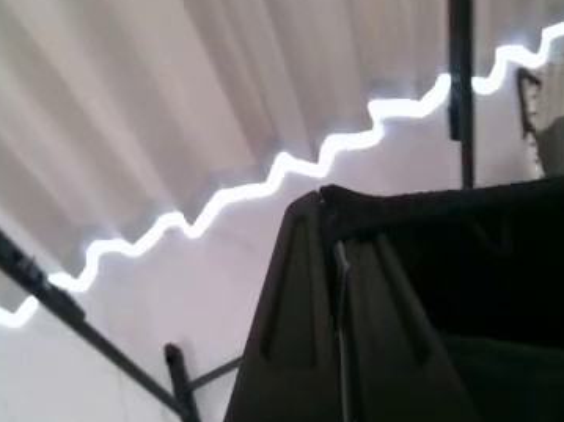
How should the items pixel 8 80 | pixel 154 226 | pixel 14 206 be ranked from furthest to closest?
1. pixel 154 226
2. pixel 14 206
3. pixel 8 80

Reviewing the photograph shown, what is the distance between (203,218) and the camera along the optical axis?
151.7cm

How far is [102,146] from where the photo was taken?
1349mm

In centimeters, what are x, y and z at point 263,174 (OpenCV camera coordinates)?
(-5.2, -10.7, 155.9)

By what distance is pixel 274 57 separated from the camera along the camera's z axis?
54.42 inches

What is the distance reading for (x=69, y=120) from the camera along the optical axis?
1265 millimetres

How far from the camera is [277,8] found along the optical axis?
130.4 cm

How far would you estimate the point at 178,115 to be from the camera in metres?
1.39

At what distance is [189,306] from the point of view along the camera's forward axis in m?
1.33

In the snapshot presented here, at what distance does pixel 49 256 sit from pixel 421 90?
123.8 centimetres

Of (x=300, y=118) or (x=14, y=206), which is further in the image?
(x=300, y=118)

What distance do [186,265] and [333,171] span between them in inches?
19.95

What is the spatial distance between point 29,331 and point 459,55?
1.28 meters

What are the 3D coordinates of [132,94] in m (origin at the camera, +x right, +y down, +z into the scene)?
(-0.373, -0.292, 1.294)

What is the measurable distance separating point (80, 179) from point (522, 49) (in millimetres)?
1416

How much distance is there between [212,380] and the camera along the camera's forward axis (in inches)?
46.40

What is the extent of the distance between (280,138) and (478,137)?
577 mm

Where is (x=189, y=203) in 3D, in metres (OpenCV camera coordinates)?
(-0.274, -0.021, 1.541)

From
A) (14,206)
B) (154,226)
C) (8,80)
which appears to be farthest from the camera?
(154,226)

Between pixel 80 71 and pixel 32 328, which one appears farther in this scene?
pixel 32 328

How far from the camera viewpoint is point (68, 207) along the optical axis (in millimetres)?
1419

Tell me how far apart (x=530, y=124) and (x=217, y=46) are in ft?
2.60

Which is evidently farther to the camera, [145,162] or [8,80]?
[145,162]
